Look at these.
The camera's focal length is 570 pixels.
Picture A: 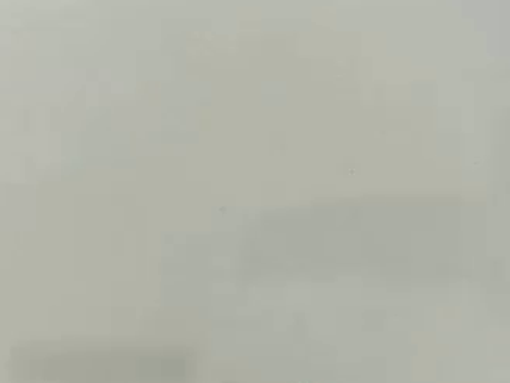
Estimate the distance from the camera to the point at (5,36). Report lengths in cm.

About 26.5 centimetres.

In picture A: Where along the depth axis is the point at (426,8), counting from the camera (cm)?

About 28.3 centimetres.

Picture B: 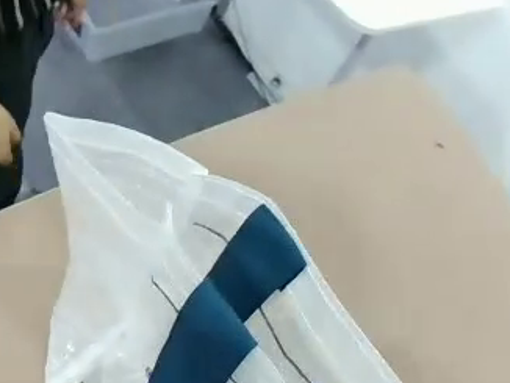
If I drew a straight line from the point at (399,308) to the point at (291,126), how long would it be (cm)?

About 24.5 centimetres.

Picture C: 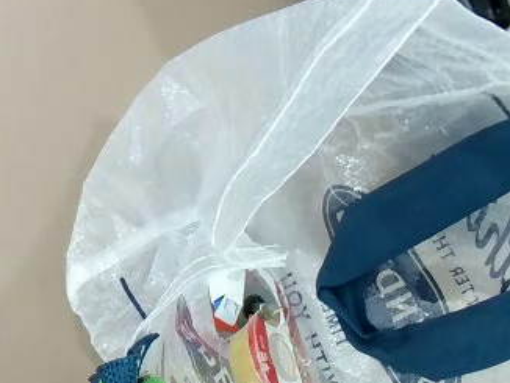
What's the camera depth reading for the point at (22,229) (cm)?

About 32.3 centimetres.

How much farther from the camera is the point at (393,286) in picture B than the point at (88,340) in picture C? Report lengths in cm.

28.7 centimetres.

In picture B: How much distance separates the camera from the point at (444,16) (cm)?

About 98.3 centimetres.

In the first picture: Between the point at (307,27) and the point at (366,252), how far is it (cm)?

About 11.3 centimetres.

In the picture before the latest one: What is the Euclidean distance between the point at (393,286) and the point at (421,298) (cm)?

About 4.0 centimetres.

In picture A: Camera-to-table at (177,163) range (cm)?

About 25.5 centimetres.

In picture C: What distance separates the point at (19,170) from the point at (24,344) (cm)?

About 10.7 centimetres.

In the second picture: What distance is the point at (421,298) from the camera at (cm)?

About 62.2 centimetres.

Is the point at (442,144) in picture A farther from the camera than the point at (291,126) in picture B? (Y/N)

N.

